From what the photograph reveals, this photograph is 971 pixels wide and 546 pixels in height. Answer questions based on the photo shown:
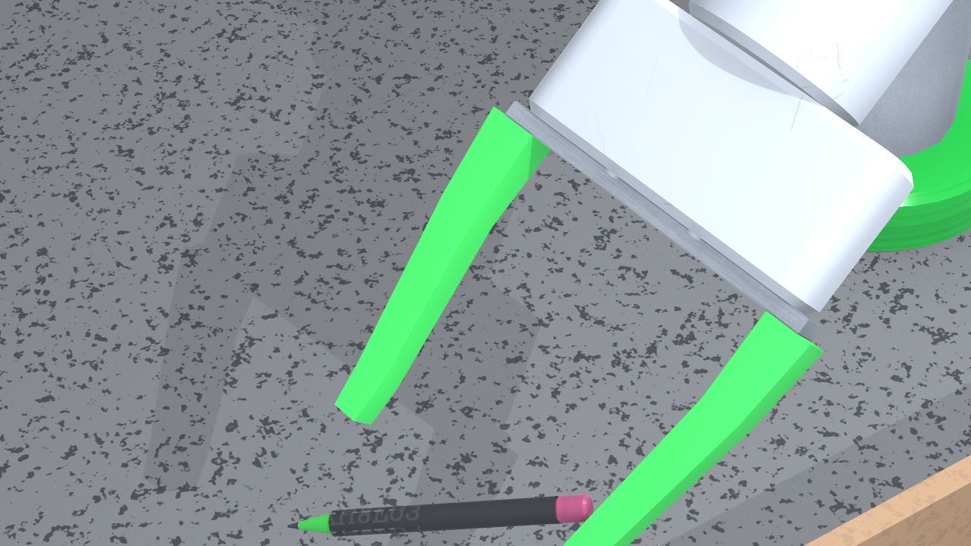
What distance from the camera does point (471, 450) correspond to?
0.788 meters

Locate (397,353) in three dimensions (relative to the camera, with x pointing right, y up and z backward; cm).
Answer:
(-2.9, -2.6, -61.9)

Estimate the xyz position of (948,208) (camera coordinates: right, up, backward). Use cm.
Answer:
(21.2, 3.0, -86.2)

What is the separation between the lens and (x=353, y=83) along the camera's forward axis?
0.972 m

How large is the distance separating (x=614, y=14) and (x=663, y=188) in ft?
0.195

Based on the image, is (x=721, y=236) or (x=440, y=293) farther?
(x=440, y=293)

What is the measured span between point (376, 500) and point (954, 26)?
32.8cm

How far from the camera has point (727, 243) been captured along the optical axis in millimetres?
573

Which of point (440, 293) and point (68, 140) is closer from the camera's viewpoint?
point (440, 293)

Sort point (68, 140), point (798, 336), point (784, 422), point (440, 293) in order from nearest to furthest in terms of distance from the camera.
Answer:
point (798, 336) → point (440, 293) → point (784, 422) → point (68, 140)

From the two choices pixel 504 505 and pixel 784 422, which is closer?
pixel 504 505

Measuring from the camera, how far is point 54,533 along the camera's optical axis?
755mm

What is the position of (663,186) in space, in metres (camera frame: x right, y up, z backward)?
(0.055, 0.027, -0.583)

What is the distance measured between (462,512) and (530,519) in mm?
23

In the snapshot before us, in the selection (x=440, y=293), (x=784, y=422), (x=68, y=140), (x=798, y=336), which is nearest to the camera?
(x=798, y=336)

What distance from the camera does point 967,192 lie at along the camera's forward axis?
33.91 inches

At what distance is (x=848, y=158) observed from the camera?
1.846 feet

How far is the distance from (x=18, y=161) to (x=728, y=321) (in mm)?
356

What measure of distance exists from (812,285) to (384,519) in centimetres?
15.9

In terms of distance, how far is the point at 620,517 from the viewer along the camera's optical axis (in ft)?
1.909

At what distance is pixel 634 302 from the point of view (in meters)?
0.852

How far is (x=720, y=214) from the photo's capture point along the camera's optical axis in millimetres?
575

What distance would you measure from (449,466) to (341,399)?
16.5cm
